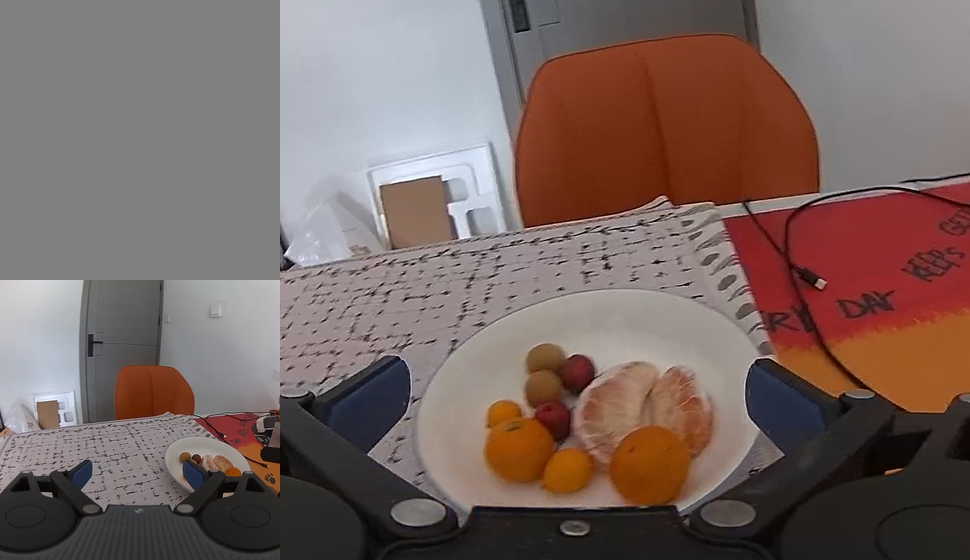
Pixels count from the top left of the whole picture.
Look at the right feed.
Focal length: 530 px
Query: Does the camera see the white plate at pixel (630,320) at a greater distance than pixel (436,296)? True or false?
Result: false
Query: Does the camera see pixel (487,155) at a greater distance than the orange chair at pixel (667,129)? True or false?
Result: true
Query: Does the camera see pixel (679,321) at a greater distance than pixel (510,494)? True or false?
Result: true
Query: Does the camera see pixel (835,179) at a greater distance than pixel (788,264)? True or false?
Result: true
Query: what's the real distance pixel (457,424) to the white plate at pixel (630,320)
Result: 13.9 centimeters
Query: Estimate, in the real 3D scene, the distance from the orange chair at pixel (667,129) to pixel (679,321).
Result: 53.9 centimeters
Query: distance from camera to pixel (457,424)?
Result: 30.3 centimeters
